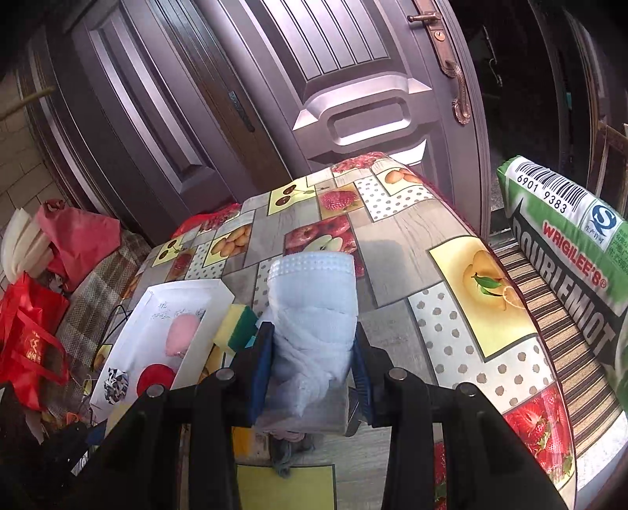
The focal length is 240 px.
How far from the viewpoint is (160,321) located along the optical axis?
412mm

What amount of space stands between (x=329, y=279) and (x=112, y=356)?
50.2 centimetres

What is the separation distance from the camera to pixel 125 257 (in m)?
0.675

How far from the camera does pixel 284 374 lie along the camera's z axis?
0.098 meters

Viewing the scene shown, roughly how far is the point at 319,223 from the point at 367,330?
239 mm

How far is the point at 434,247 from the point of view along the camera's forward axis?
0.284 m

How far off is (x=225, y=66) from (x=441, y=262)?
717mm

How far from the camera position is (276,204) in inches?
22.39

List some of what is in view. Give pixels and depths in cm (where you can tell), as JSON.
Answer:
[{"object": "pale blue cloth roll", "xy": [314, 310], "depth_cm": 9.8}, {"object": "green cushion", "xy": [569, 243]}]

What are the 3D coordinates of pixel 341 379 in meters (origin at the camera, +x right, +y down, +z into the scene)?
(0.013, 0.050, 0.097)

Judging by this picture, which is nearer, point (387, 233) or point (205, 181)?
point (387, 233)

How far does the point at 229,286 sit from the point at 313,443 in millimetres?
303

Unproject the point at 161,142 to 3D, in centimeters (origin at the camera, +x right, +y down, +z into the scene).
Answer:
(-59.1, -49.0, 73.1)

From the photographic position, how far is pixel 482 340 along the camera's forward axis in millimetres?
179

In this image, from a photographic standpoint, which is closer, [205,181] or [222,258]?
[222,258]

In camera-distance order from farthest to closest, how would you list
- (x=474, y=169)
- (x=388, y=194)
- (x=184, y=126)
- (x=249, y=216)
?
(x=474, y=169) → (x=184, y=126) → (x=249, y=216) → (x=388, y=194)

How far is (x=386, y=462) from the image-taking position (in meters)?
0.146

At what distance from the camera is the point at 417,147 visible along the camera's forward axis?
757 millimetres
